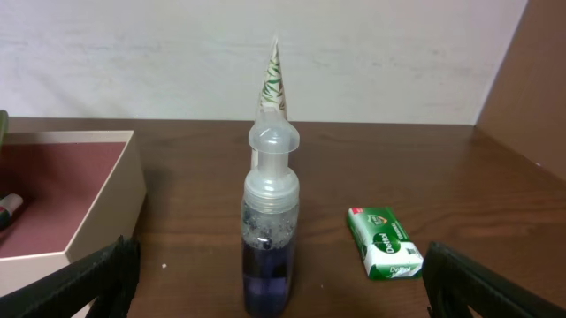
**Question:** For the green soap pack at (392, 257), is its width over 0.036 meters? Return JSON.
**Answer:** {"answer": true}

